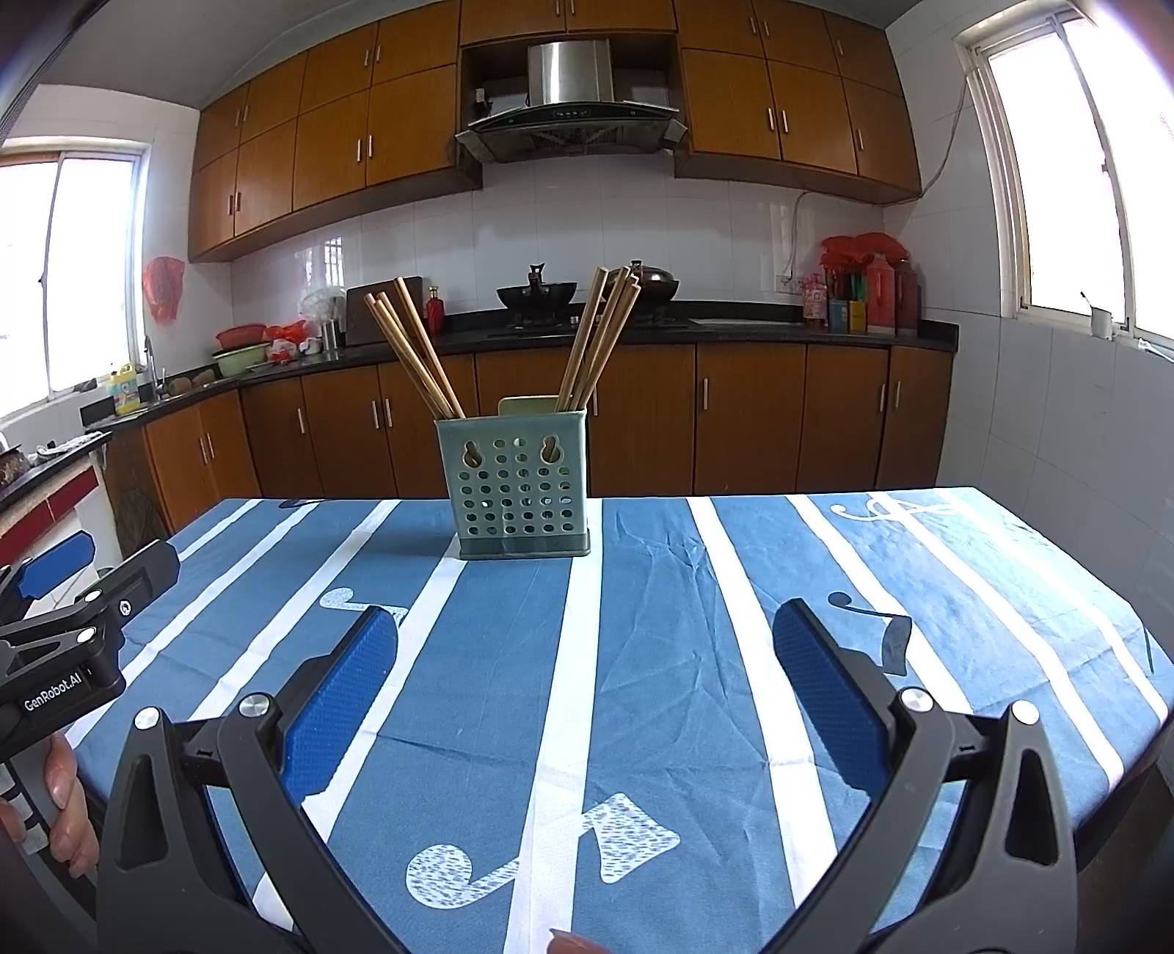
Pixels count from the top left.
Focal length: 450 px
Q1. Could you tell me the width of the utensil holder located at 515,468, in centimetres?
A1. 12.9 cm

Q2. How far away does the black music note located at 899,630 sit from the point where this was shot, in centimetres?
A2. 29.1 cm

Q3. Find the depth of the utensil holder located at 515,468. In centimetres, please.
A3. 40.3 cm

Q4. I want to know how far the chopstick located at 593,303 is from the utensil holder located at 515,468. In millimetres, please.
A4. 161 mm

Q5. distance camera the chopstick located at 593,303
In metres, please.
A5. 0.323 m

